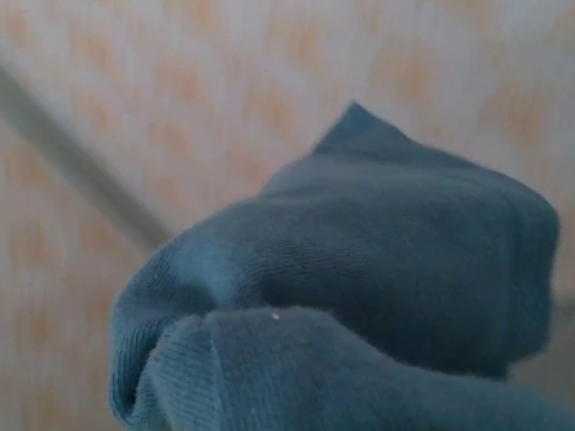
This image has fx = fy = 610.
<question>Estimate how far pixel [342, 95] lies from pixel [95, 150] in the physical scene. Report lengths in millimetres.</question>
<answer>Around 349 mm.</answer>
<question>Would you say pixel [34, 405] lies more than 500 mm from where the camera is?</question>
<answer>Yes.</answer>
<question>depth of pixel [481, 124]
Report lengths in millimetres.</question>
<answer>Around 503 mm.</answer>
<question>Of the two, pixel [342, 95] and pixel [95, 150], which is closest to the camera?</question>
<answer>Pixel [342, 95].</answer>
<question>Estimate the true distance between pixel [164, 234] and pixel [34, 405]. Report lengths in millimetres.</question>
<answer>Around 269 mm.</answer>
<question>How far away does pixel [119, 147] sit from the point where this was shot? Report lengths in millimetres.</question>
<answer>Around 710 mm.</answer>
